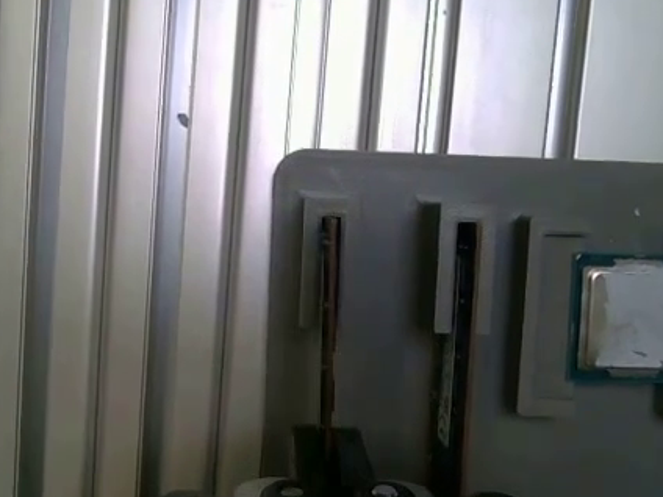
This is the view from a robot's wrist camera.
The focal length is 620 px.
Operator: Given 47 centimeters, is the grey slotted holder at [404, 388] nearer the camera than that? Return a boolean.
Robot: True
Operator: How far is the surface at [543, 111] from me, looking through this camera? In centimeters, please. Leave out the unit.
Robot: 19.3
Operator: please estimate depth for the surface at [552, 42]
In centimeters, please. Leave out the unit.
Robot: 19.3
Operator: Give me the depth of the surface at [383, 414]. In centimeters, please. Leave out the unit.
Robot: 18.9
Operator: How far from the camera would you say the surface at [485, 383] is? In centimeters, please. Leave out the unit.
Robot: 19.0
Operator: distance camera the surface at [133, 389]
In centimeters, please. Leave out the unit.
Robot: 19.0
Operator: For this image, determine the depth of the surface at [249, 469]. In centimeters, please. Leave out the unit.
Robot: 19.3
